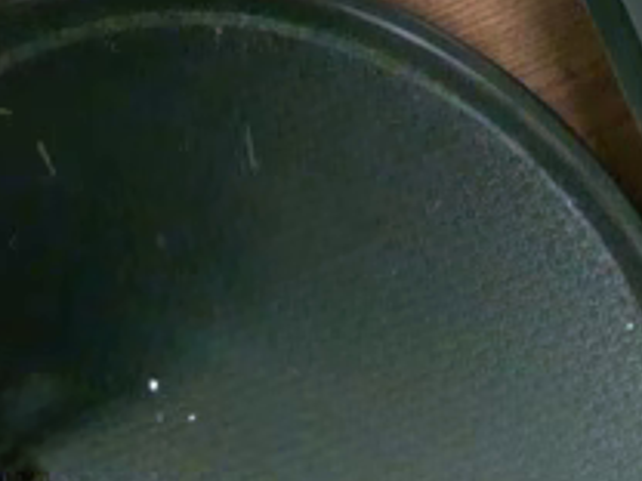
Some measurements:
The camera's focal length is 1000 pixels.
Seen from the camera, the point at (118, 254) lies at a depth of 35.0 cm.
The point at (1, 106) lies at roughly 35.7 cm from the camera.
The distance between the lens and the point at (625, 171) is 29.1 cm.
The point at (168, 423) sits 35.3 cm from the camera.
From the lens, the point at (393, 143) is about 31.1 cm away.
